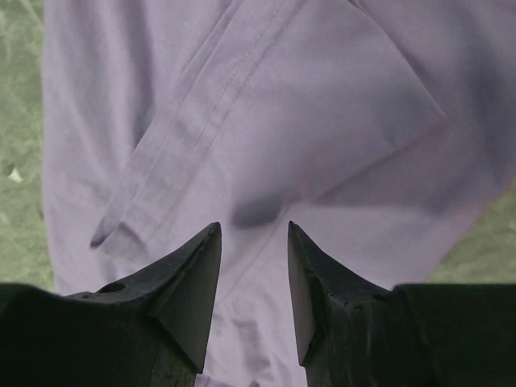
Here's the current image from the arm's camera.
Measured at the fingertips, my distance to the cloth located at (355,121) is 0.071 m.
